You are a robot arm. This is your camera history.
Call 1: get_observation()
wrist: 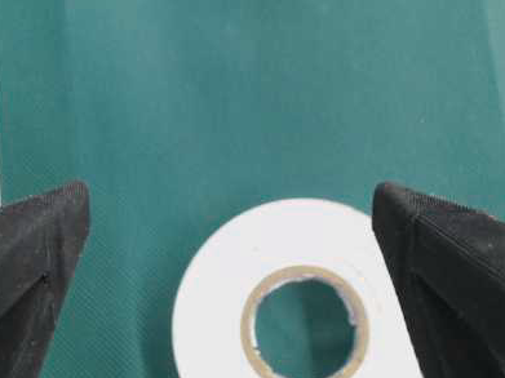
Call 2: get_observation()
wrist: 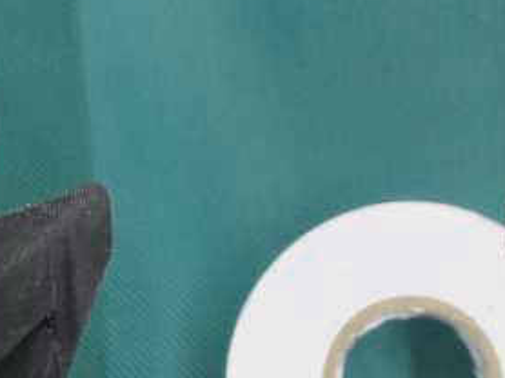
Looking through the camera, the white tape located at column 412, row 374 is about 25.4 cm away.
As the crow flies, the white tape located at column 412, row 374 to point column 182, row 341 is 5.2 cm.
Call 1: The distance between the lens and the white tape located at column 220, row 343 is 23.8 cm.
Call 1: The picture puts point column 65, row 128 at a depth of 27.1 cm.
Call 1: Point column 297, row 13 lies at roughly 27.5 cm from the camera.
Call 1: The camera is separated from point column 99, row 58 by 27.5 cm.
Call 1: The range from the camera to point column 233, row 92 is 27.1 cm.
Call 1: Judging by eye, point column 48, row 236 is 14.1 cm from the camera.
